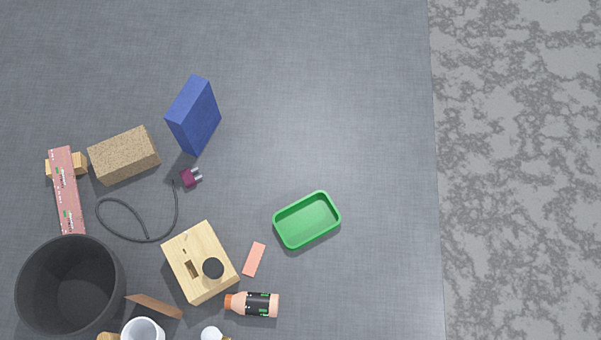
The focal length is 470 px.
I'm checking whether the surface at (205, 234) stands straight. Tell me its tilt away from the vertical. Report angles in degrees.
about 90°
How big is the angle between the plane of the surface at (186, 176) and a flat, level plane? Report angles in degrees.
about 0°
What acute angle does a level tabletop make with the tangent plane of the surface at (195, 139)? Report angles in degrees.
about 90°
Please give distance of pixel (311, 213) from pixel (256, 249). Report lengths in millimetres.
about 144 millimeters
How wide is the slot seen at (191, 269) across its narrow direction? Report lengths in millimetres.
about 15 millimeters
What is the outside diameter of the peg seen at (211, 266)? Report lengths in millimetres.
about 39 millimeters
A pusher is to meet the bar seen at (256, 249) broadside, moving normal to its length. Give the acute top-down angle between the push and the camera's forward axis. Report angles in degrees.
about 70°
